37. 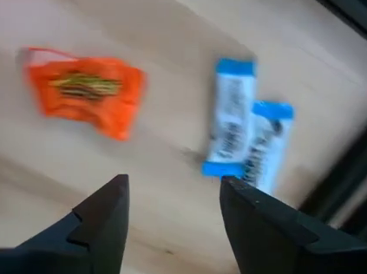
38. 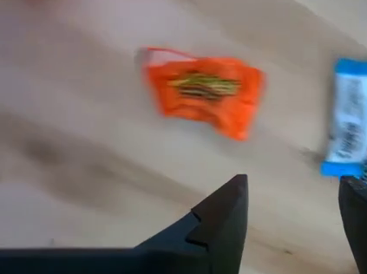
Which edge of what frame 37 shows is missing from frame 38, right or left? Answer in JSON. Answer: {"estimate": "right"}
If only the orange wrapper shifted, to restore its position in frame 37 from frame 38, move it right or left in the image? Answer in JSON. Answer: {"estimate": "left"}
